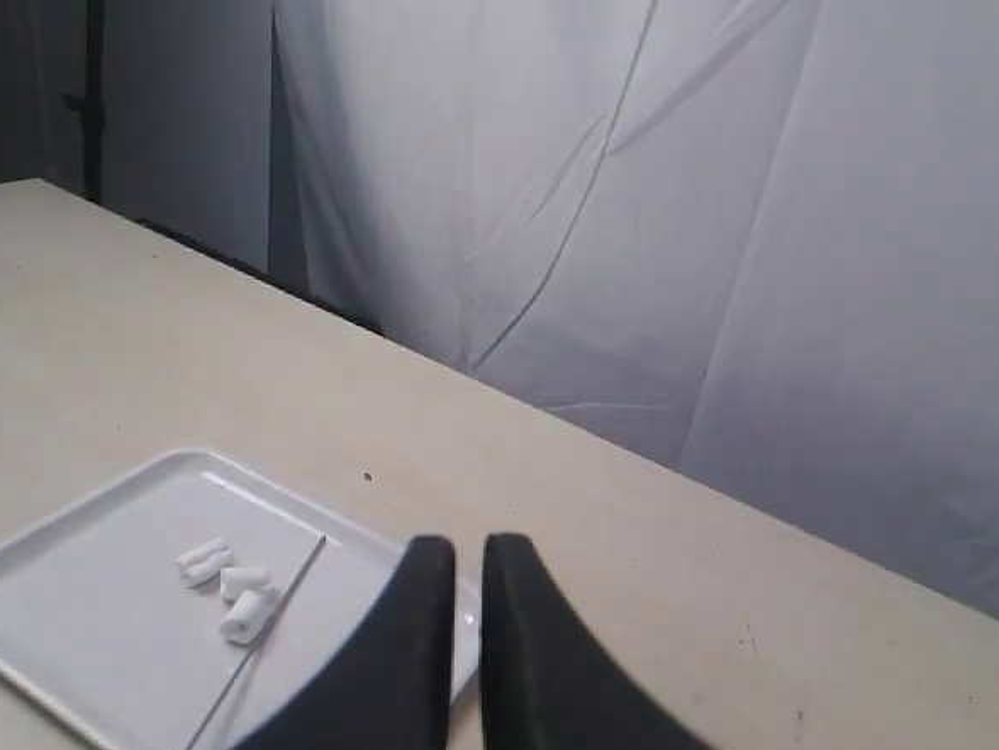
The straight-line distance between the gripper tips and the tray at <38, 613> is 42.0 cm.
